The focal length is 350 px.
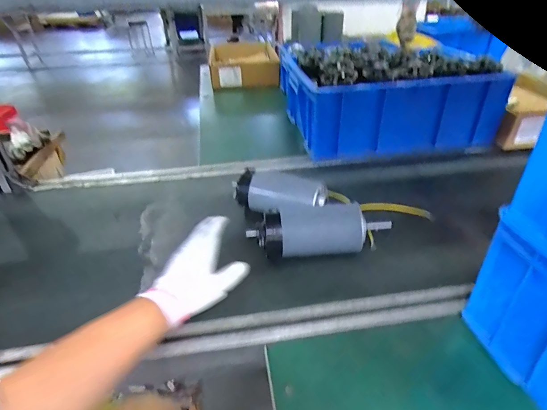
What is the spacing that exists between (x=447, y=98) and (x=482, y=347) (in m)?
0.58

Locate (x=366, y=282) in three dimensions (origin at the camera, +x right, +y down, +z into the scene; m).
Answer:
(0.150, 0.126, 0.569)

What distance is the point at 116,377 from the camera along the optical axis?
0.37m

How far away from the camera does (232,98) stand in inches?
51.66

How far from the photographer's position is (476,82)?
0.80 metres

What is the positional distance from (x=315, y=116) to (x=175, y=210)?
0.37m

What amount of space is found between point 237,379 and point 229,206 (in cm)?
73.3

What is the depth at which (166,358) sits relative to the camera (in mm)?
435

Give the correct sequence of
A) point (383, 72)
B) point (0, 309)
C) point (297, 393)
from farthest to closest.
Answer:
point (383, 72), point (0, 309), point (297, 393)

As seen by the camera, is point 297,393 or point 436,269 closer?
point 297,393

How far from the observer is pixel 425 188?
2.515 feet

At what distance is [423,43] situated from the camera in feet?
4.43

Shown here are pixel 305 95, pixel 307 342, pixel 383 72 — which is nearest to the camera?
pixel 307 342

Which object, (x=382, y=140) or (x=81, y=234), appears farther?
(x=382, y=140)

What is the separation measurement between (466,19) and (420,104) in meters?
1.26

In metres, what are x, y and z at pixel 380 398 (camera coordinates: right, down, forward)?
(0.118, 0.214, 0.388)

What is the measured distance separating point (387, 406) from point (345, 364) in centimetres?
6.0

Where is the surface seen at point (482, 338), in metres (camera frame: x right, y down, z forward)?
(0.260, 0.166, 0.437)

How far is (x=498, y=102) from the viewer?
837 mm

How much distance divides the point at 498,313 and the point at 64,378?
18.58 inches

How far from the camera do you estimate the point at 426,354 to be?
0.43m

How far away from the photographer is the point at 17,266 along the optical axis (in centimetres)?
56.6

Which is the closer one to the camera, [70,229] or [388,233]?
[388,233]
